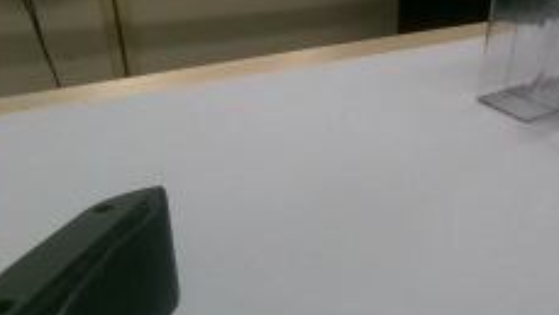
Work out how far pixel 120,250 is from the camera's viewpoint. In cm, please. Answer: 7.8
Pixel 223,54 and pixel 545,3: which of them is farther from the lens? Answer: pixel 223,54
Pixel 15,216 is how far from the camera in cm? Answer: 31.2
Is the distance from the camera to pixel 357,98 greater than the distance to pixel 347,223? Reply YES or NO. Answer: YES.
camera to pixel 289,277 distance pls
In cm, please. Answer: 25.8
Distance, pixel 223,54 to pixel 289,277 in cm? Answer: 148.9
